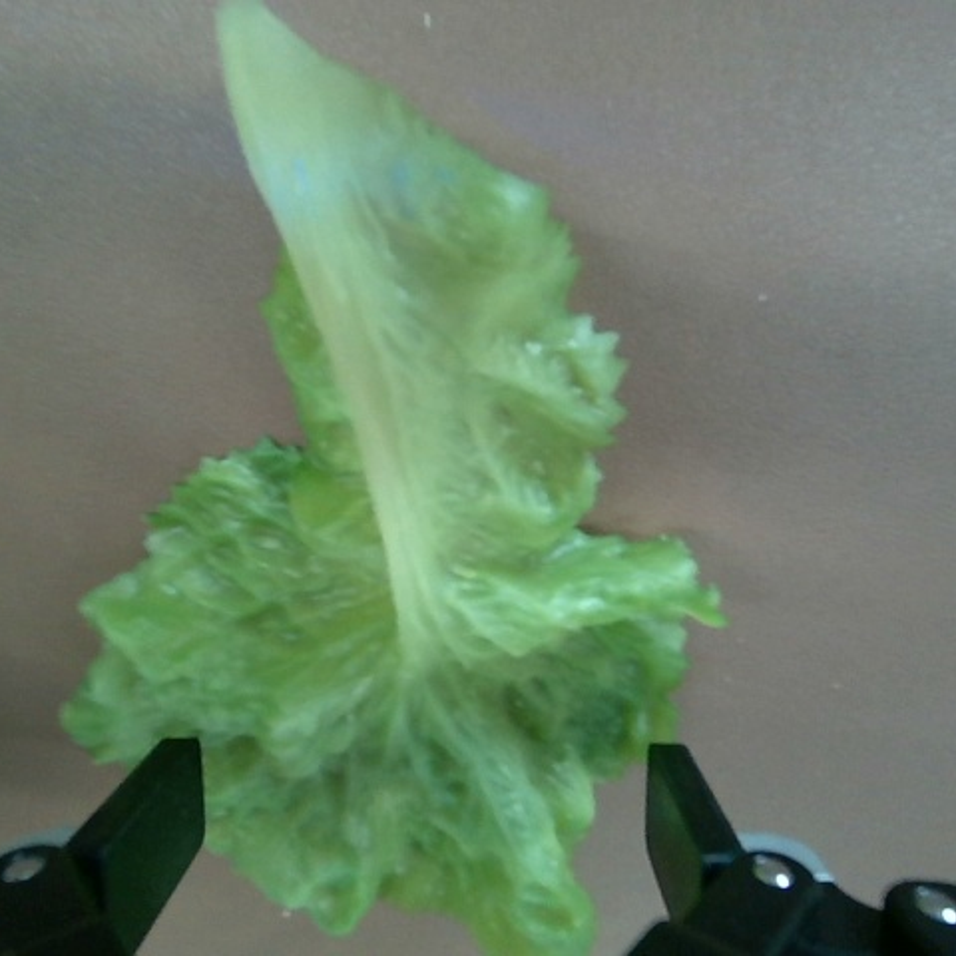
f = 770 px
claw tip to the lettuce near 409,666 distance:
41 millimeters
